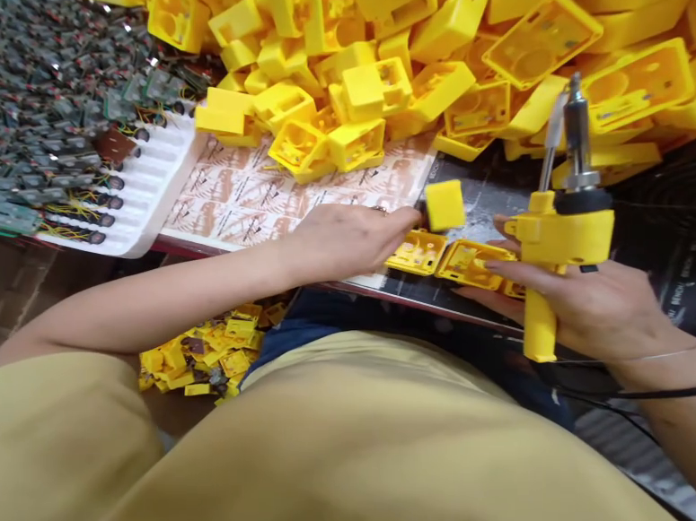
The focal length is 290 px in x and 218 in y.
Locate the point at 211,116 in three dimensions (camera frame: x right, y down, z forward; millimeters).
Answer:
(-128, -178, 247)

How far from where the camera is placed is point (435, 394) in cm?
20.8

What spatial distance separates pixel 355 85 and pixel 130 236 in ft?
0.86

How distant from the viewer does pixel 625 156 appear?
0.797 feet

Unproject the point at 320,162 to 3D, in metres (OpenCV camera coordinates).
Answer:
(-0.027, -0.119, 0.263)

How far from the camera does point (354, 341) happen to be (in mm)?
352

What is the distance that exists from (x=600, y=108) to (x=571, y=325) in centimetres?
18.4

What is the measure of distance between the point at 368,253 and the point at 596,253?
117mm

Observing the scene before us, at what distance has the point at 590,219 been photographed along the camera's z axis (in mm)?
163

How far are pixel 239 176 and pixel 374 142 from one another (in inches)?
5.66

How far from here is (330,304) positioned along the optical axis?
421 mm

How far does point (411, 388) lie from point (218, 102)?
1.136ft

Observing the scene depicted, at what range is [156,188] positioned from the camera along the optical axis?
0.863 ft

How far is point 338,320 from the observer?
0.41m

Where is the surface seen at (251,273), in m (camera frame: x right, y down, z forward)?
(-0.072, 0.013, 0.201)

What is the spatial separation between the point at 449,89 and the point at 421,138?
0.07 meters

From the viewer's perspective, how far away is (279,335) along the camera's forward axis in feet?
1.35

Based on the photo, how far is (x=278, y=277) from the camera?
0.20 meters
